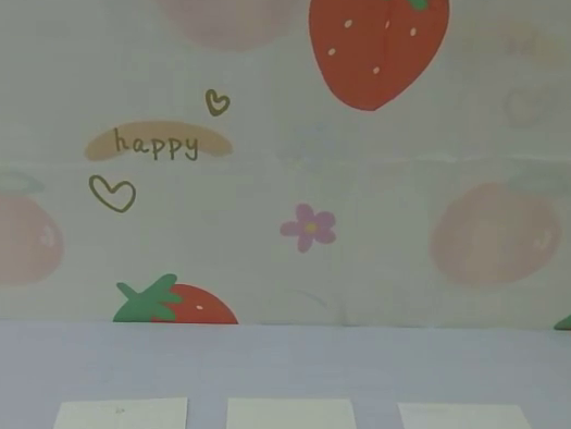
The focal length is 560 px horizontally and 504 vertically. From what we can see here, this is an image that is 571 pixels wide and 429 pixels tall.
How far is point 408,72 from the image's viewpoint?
0.60 meters

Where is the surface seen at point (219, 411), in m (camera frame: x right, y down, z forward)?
(-0.076, 0.250, 0.617)

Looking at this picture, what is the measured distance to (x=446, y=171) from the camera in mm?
666

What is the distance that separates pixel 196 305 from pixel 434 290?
320mm

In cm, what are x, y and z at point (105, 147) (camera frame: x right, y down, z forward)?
(-20.2, -8.2, 62.5)

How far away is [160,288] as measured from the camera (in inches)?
28.79

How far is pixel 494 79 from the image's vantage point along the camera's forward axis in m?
0.61

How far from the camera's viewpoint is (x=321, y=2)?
1.865 ft

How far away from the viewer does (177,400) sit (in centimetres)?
62.5

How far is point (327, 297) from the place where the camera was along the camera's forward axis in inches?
29.74

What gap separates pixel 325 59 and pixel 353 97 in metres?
0.06

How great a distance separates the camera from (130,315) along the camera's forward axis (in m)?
0.74

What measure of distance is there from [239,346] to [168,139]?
319mm

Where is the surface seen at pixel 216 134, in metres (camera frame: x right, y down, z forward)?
(-0.076, -0.097, 0.622)

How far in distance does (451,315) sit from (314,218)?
0.826ft

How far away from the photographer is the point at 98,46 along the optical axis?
56.8 centimetres
